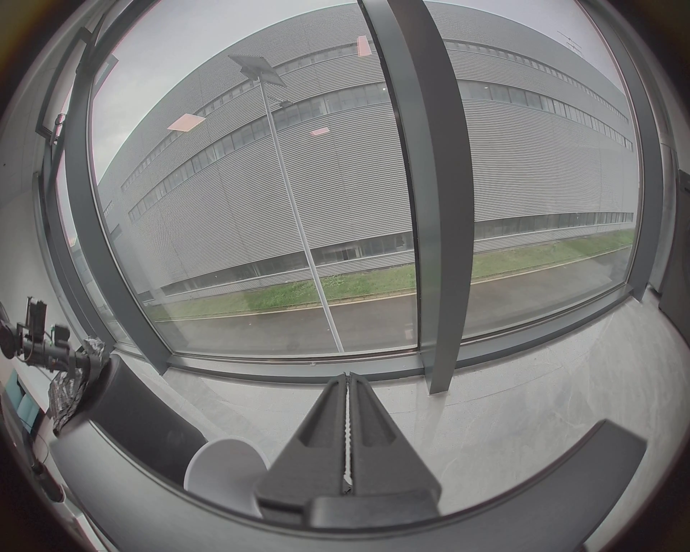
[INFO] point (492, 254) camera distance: 45.8 cm.
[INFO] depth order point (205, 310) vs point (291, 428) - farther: Point (205, 310).
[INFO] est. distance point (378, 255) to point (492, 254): 34.5 cm.
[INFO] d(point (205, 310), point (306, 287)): 47.4 cm.
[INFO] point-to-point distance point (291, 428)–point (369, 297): 50.6 cm.
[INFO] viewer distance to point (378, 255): 49.1 cm.
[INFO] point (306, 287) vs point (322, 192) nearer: Point (322, 192).
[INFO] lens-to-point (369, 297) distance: 55.3 cm.
